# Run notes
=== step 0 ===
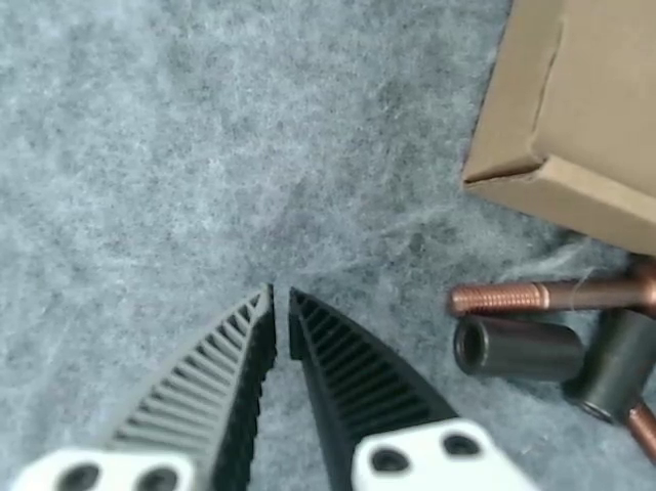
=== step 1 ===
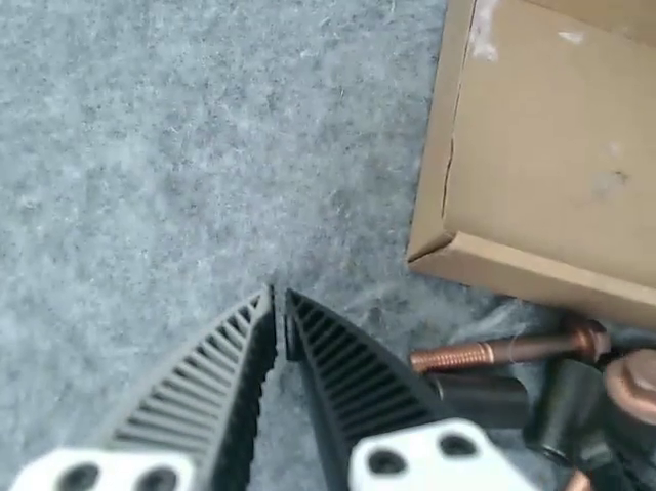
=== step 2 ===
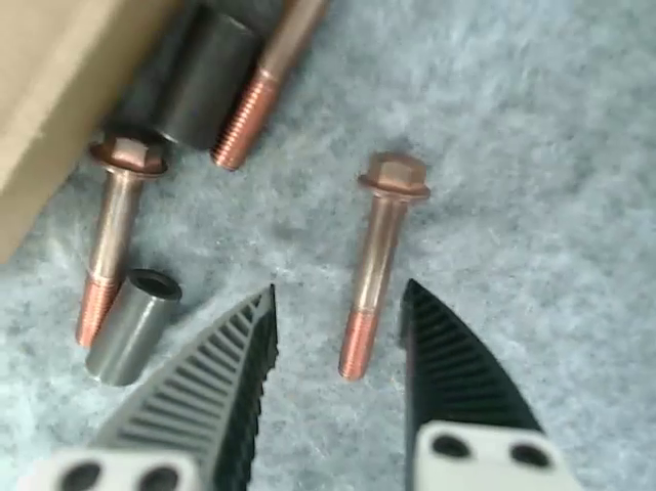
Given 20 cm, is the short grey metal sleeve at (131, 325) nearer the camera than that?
Yep
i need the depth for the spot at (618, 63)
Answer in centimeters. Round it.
13
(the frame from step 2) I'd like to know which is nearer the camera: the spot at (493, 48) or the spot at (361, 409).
spot at (493, 48)
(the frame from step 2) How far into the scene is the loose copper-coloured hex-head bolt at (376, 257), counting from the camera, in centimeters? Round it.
14
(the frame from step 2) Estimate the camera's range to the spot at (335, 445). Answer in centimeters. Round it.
17
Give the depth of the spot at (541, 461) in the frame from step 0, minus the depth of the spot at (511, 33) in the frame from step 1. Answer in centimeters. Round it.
-8
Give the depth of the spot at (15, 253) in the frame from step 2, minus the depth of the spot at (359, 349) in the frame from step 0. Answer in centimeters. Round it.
5
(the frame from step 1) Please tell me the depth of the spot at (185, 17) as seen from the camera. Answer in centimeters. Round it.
20
